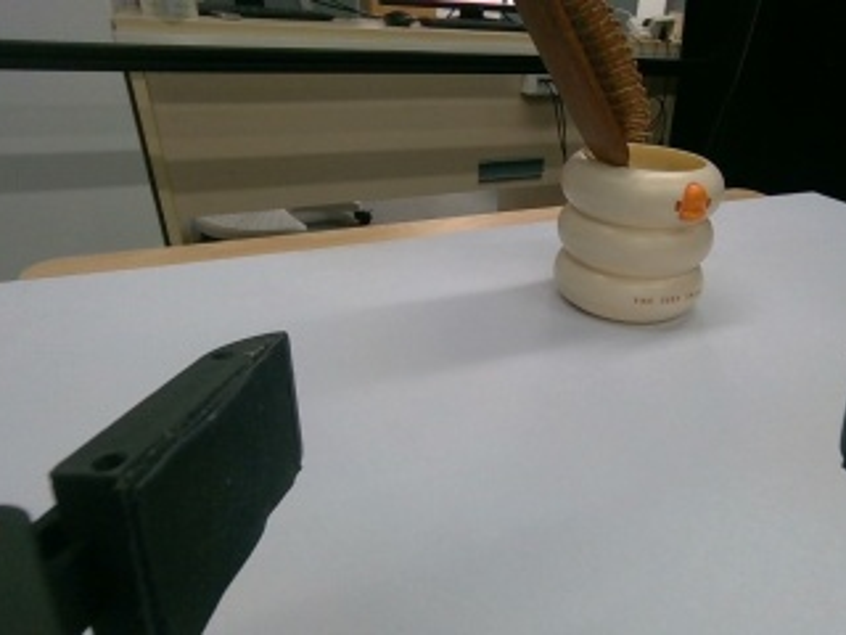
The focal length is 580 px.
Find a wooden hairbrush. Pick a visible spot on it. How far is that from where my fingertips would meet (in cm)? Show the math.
Where the fingertips would meet: at (557, 355), depth ≈ 11.4 cm
Wooden hairbrush: at (575, 30), depth ≈ 29.7 cm
Ahead = object depth - fingertip depth = 29.7 - 11.4 = 18.3 cm
Right of the fingertips ≈ 2.5 cm
Down from the fingertips ≈ -15.7 cm
Straight-line distance = √(ahead² + right² + down²) = √(18.3² + 2.5² + (-15.7)²) = 24.2 cm
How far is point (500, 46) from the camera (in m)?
1.465
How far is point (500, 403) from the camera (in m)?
0.295
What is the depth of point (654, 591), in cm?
20.2
